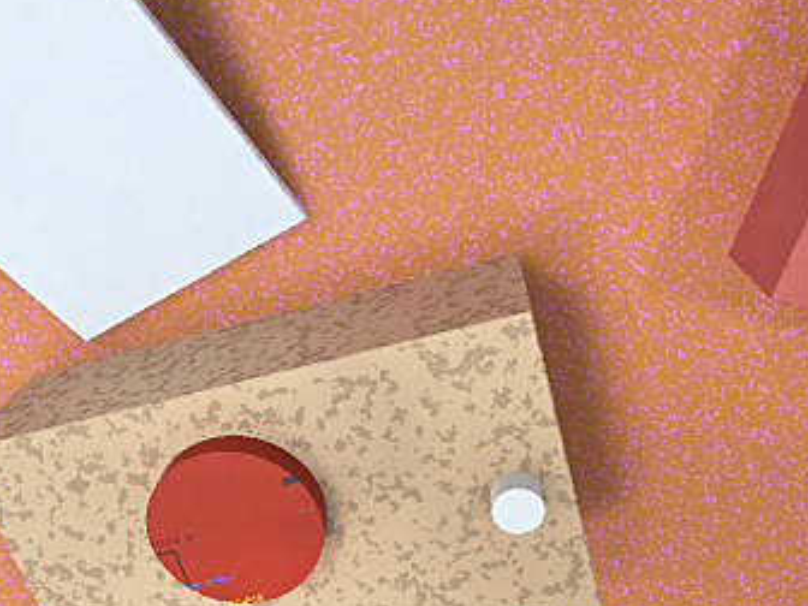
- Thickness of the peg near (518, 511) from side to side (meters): 0.01
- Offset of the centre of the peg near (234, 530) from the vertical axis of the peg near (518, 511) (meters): 0.06
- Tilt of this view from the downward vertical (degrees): 20
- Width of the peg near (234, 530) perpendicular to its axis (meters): 0.04
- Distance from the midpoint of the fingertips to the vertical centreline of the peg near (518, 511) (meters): 0.06
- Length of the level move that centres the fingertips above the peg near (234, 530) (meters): 0.08
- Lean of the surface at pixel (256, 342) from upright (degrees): 0
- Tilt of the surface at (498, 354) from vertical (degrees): 90
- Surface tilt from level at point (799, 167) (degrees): 90
